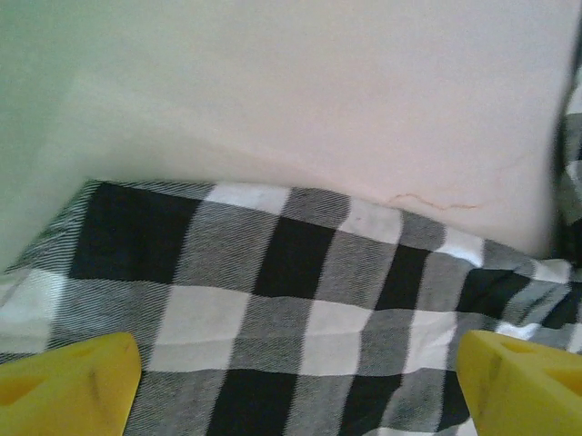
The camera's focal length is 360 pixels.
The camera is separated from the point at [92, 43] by 13.7 cm.
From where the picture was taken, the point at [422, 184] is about 21.4 cm away.
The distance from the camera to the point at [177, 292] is 15.5 cm.
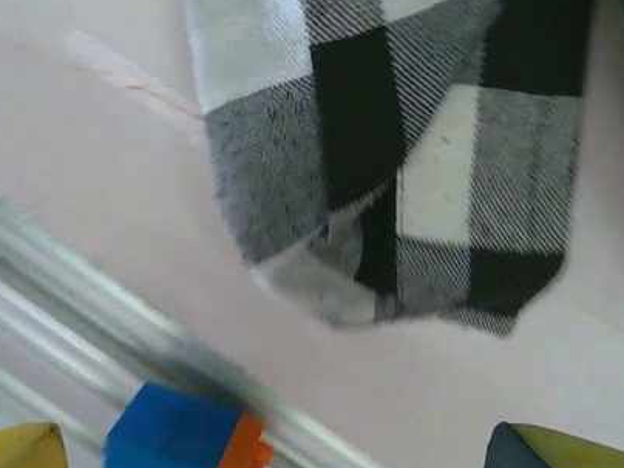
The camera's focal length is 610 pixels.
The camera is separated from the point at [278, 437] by 21.9 cm.
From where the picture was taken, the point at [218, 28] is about 15.1 cm away.
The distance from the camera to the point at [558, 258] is 16.5 cm.
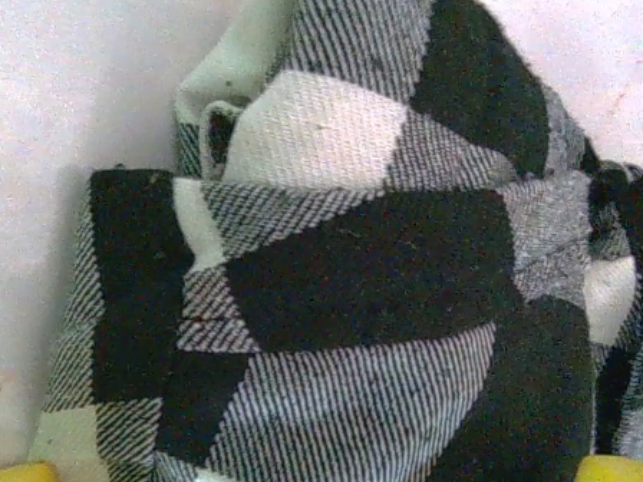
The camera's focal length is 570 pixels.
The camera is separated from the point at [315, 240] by 7.6 cm.
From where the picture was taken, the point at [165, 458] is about 7.5 cm away.
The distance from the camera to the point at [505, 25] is 16.0 cm.
